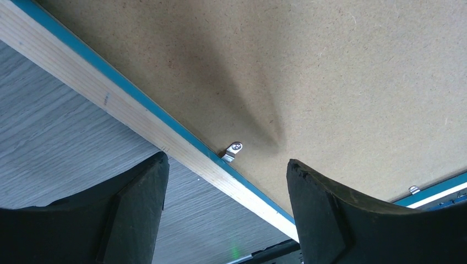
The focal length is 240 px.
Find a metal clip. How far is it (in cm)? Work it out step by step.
Location: (235, 147)
Endpoints: (224, 160), (238, 141)
Apparent size = sqrt((238 - 224)**2 + (160 - 141)**2) = 24 px
Physical size ~ 1.7 cm
Distance = focal length * physical size / apparent size = 240 * 1.7 / 24 = 17.0 cm
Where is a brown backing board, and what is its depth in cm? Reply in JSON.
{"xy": [325, 81], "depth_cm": 13.3}
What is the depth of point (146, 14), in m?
0.096
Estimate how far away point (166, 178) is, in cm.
14.0
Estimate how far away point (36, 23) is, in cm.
8.4
